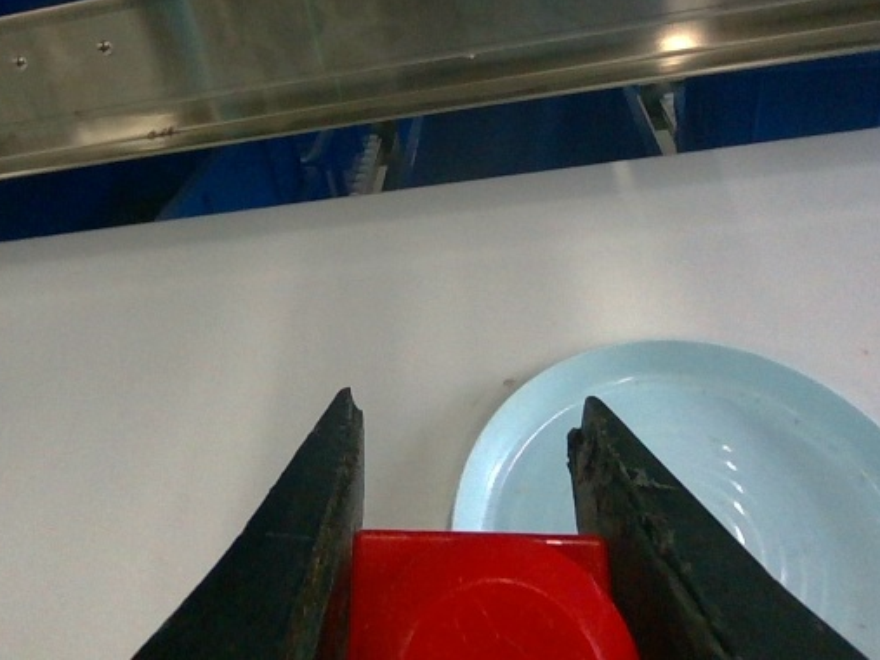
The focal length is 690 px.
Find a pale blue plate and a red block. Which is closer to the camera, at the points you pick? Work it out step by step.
Pale blue plate: pixel (771, 468), depth ≈ 29.1 cm
Red block: pixel (469, 598), depth ≈ 6.8 cm
Comparison: 6.8 < 29.1
Answer: red block
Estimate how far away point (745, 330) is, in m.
0.349
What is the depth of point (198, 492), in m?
0.349
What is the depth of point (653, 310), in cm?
37.0
